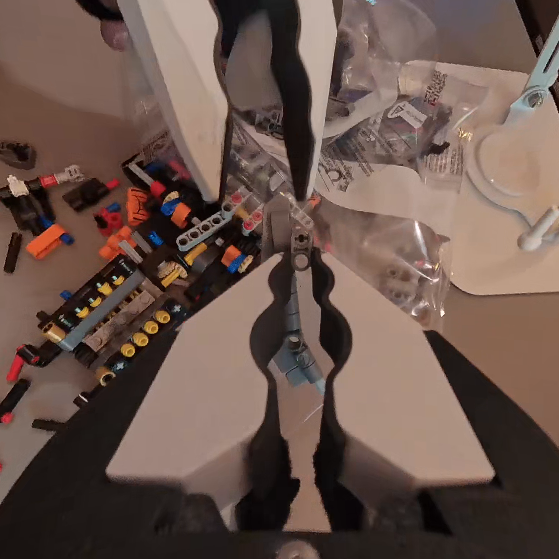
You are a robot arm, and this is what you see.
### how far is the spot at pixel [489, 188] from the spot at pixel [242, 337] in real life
About 30.7 centimeters.

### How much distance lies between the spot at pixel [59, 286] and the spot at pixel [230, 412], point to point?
The distance is about 20.8 centimeters.

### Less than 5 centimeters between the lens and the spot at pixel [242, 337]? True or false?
False.

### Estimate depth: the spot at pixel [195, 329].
Estimated at 9.5 centimeters.

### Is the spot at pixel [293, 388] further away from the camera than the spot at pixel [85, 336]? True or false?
True.

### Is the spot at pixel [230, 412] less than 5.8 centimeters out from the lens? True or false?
False.

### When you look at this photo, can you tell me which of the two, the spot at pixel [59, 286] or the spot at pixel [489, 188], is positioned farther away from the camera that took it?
The spot at pixel [489, 188] is more distant.

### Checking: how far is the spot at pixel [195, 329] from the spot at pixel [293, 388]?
16.3 centimeters

